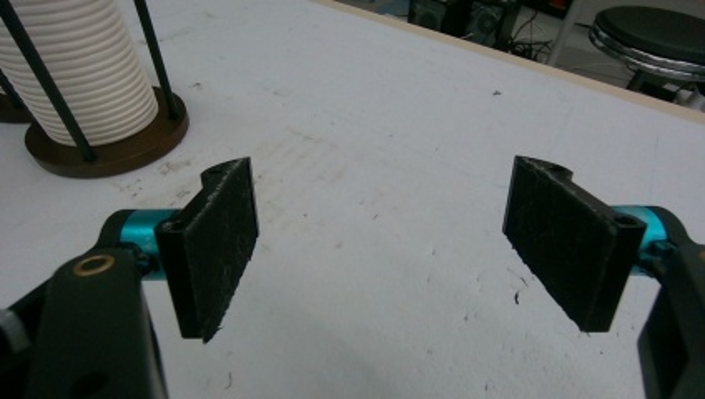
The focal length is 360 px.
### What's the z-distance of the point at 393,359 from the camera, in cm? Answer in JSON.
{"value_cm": 17.0}

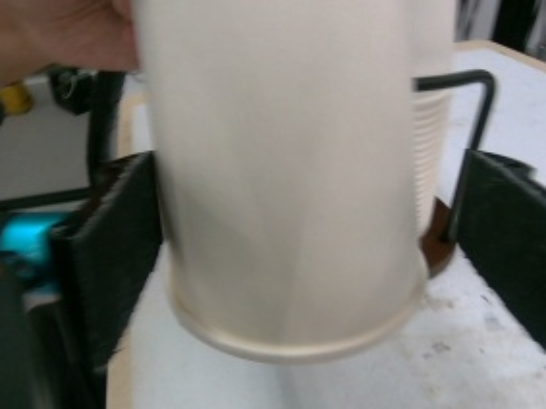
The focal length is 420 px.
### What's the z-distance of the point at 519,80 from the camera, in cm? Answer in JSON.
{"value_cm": 50.8}

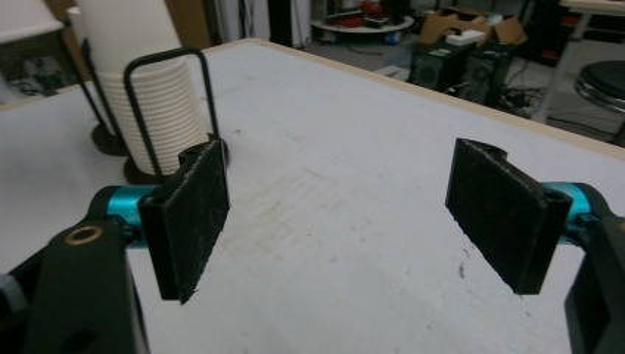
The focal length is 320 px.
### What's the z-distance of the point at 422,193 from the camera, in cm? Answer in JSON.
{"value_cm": 30.7}

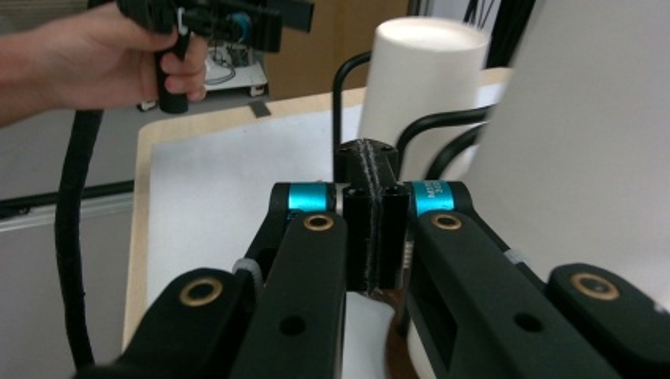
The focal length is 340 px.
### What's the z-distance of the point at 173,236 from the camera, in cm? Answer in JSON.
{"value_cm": 26.3}

